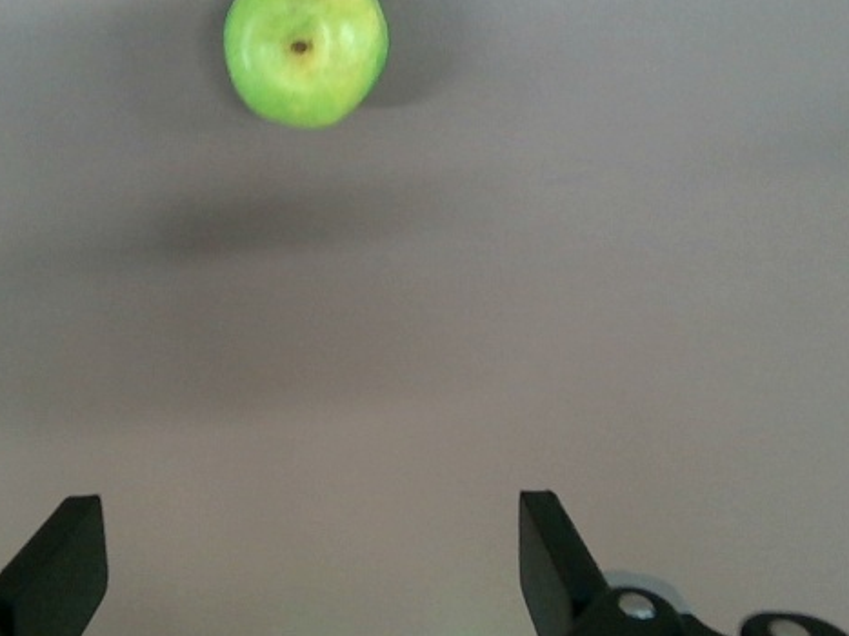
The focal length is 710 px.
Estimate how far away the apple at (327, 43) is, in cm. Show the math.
Real size ~ 7.7 cm
Endpoints: (224, 43), (388, 43)
Apparent size = 388 - 224 = 164 px
Distance from the camera = focal length * real size / apparent size = 710 * 7.7 / 164 = 33.3 cm
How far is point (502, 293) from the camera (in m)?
0.441
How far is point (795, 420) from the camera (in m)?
0.468
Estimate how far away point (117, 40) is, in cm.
39.0
